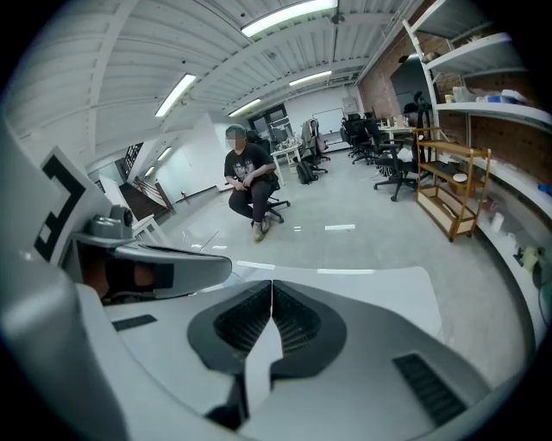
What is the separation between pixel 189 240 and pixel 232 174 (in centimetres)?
147.8

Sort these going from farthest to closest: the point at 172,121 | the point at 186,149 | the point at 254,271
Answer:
the point at 186,149 → the point at 172,121 → the point at 254,271

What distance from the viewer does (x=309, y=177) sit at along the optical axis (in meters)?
2.415

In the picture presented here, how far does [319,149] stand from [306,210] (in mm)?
1689

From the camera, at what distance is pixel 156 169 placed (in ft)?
15.420

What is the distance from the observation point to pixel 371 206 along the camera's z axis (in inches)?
49.02

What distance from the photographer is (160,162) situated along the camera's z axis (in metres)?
4.478

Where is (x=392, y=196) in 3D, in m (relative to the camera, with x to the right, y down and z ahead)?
(1.333, -0.247, 1.164)

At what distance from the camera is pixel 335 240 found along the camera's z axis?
1.052 metres

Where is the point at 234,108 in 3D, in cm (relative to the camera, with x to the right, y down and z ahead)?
(-133.6, -367.4, 345.9)

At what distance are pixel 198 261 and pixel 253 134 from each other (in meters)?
1.789

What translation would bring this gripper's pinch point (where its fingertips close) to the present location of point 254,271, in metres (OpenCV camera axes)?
(-0.074, 0.167, 0.406)

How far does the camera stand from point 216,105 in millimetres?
3046

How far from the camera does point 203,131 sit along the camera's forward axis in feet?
11.446

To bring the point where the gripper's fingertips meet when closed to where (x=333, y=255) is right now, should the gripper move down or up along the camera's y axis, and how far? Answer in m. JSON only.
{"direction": "down", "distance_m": 0.230}

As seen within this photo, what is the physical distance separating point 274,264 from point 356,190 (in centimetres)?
150.4

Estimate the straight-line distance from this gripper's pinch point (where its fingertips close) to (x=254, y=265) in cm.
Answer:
46.7

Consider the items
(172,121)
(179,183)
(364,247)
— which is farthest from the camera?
(179,183)

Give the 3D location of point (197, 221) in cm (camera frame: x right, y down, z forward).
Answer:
(-175.1, 7.2, 273.9)

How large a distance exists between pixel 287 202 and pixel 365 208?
39.45 inches

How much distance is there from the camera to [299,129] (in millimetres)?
4134

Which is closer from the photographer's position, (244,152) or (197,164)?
(244,152)

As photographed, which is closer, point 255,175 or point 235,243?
point 255,175

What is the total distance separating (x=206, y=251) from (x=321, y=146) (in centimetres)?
286.6

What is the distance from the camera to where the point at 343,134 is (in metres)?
3.092

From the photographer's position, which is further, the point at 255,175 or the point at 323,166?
the point at 323,166

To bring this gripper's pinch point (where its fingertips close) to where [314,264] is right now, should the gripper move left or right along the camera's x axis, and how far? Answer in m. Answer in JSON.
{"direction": "right", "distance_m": 0.306}
